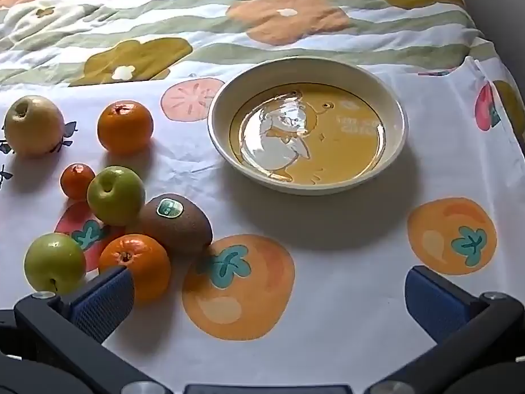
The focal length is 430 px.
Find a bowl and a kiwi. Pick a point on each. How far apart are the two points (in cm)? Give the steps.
Bowl: at (303, 126), depth ~ 44.6 cm
Kiwi: at (170, 218), depth ~ 33.6 cm
Gap in the image plane ~ 14.4 cm
Depth gap = 44.6 - 33.6 = 11.0 cm
Total distance = sqrt(gap in the image plane**2 + depth gap**2) = sqrt(14.4**2 + 11.0**2) = 18.1 cm
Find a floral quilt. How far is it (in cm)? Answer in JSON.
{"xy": [208, 10], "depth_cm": 100.2}
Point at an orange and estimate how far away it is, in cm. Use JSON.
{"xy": [141, 254], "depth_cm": 30.8}
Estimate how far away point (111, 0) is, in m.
1.11
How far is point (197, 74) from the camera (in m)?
0.81
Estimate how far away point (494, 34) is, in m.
1.09
